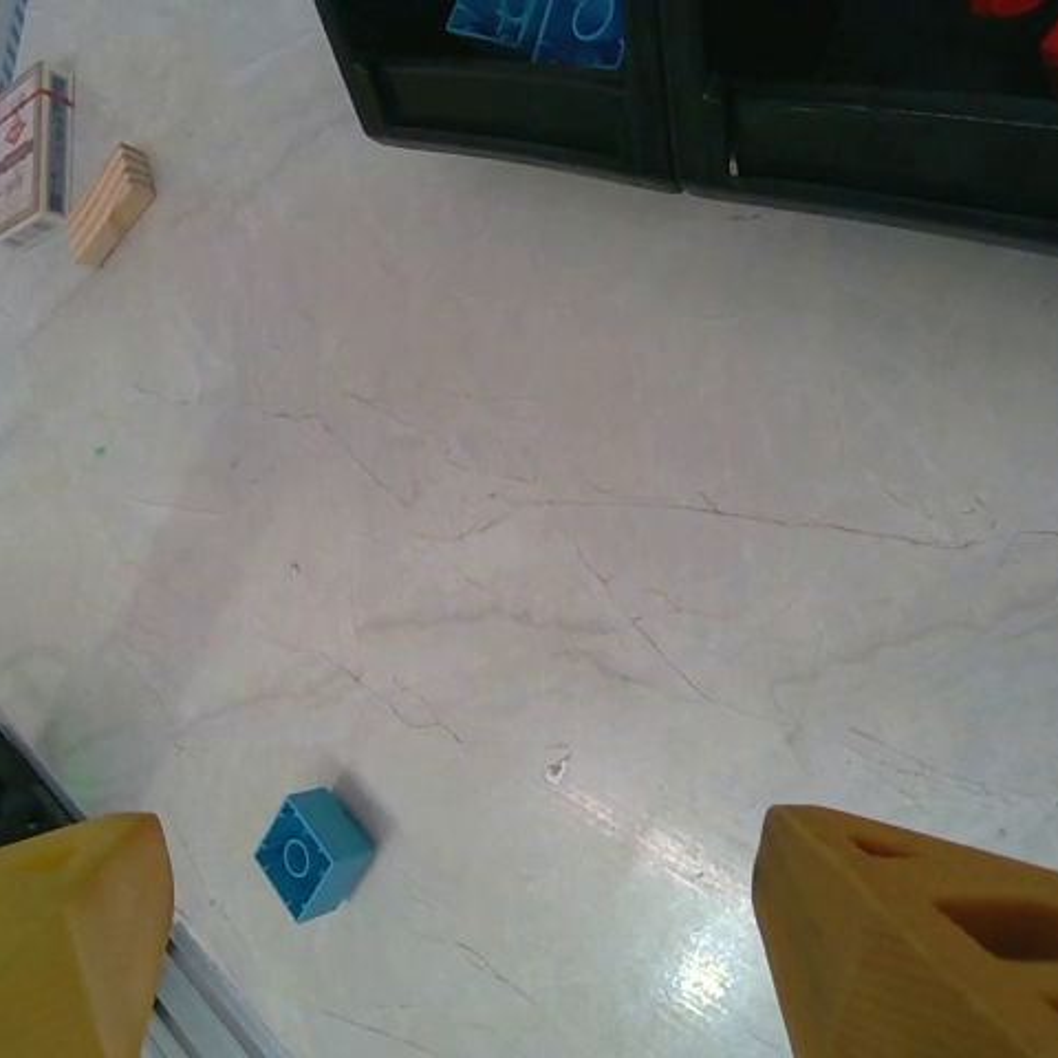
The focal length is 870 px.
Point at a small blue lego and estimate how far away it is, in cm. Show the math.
Position in the image: (311, 854)
Endpoints: (279, 812), (345, 895)
Size in the image = sqrt((345 - 279)^2 + (895 - 812)^2) = 106 px
Actual size ≈ 3.7 cm
Depth = focal length * actual size / size in the image = 870 * 3.7 / 106 = 30.4 cm
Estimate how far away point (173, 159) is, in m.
0.417
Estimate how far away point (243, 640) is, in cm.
36.4
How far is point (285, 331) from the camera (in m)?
0.357
